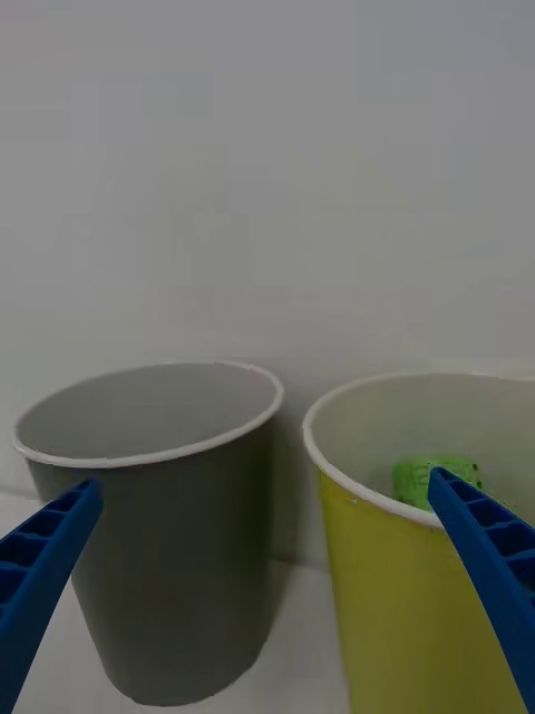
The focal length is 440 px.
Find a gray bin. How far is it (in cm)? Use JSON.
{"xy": [175, 576], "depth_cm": 29.7}
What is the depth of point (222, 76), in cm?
36.2
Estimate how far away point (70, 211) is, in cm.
46.7
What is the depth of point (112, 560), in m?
0.290
